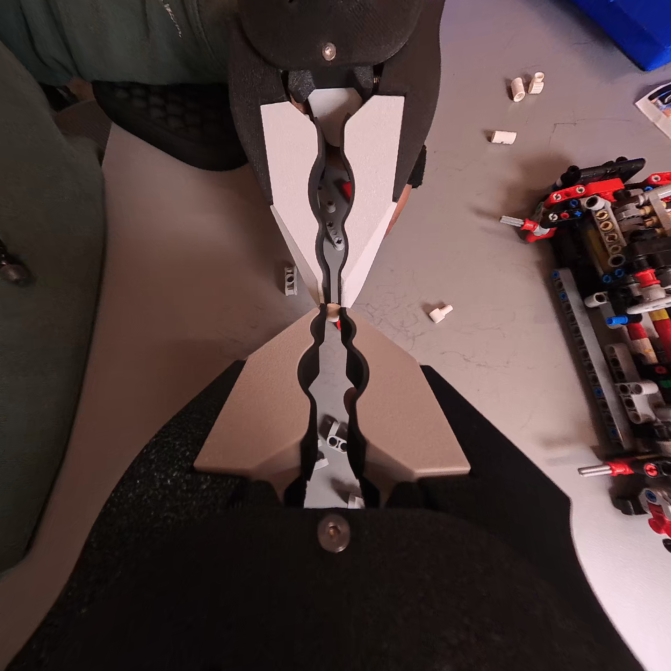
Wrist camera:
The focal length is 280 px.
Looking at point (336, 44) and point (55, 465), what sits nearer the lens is point (336, 44).
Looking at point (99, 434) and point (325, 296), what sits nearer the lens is point (325, 296).
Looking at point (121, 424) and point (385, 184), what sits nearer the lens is point (385, 184).
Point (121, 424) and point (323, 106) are 23 cm apart.
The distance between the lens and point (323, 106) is 14 cm.
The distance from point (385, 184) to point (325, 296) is 6 cm.
